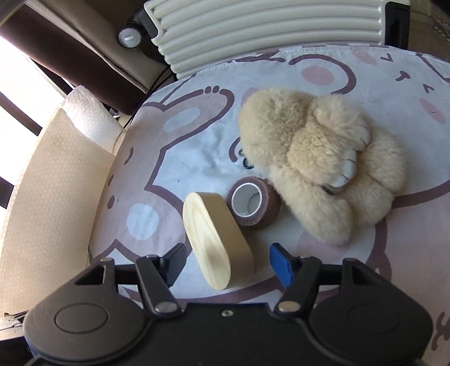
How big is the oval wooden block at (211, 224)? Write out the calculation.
Actual size ≈ 8.2 cm
Opposite edges: (198, 192), (236, 285)
Size in the image = √((236 − 198)² + (285 − 192)²) = 100 px
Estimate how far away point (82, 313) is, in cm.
4.4
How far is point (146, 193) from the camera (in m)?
0.264
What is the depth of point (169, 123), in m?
0.313
